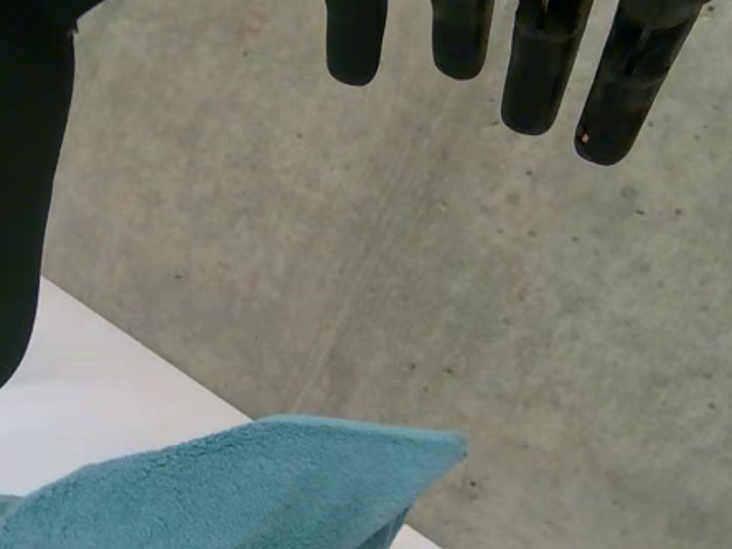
In this photo, of pixel [658, 328] and pixel [290, 63], the more distant one is pixel [290, 63].
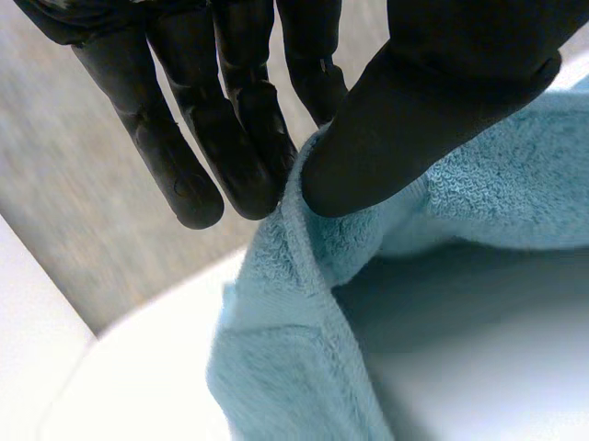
In this photo, of pixel [339, 55] and pixel [165, 359], the more distant one is pixel [339, 55].
